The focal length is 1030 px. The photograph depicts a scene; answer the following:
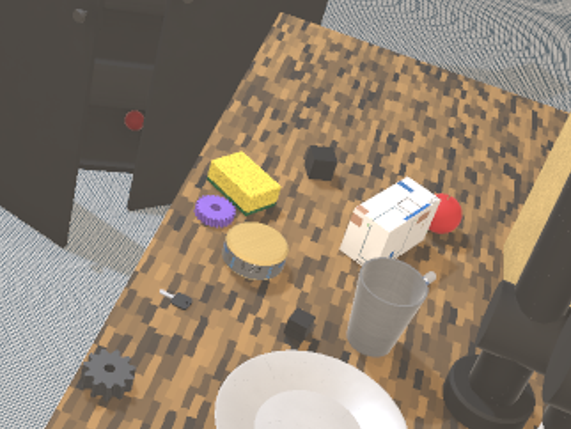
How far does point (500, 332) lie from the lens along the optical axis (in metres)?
1.159

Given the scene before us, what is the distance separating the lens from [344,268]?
141.7 cm

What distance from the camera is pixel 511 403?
123.5cm

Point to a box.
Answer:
[391,222]

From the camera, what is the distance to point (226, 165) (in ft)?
4.826

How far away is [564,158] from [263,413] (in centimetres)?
53.2

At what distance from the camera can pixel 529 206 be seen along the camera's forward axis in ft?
4.823

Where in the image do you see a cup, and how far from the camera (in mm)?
(378, 316), 1241 mm

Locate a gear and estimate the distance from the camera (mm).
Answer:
(107,374), 1139 mm

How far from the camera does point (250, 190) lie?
1440 millimetres

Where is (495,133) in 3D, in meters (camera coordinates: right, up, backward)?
(0.371, 0.142, -1.807)

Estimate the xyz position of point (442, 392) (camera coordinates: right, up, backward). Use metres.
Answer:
(0.195, -0.222, -1.269)

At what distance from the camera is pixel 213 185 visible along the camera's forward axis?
1485 mm

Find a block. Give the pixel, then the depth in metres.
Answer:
[320,163], 1.545 metres

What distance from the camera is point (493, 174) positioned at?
5.583ft
